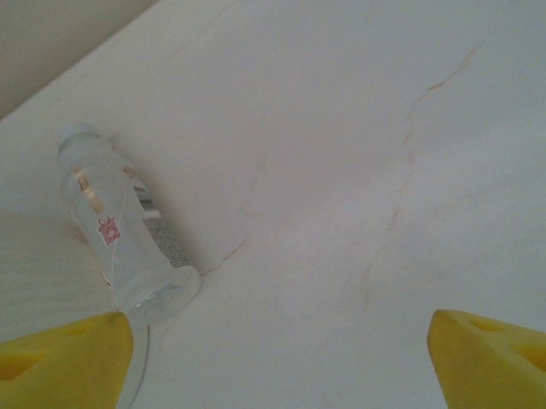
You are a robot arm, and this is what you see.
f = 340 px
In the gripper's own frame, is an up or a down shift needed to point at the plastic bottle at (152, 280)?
In the gripper's frame, pointing straight at the plastic bottle at (152, 280) requires the gripper to move down.
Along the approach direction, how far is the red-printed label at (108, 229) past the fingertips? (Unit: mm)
156 millimetres more.
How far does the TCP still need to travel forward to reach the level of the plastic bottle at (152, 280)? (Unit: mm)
Around 125 millimetres forward.
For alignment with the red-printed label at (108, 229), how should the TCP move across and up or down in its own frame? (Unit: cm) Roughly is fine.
Shift 13 centimetres to the left and 6 centimetres down.
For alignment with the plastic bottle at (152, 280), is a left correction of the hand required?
Yes.
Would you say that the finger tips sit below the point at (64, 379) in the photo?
No.
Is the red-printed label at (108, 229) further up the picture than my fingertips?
Yes.
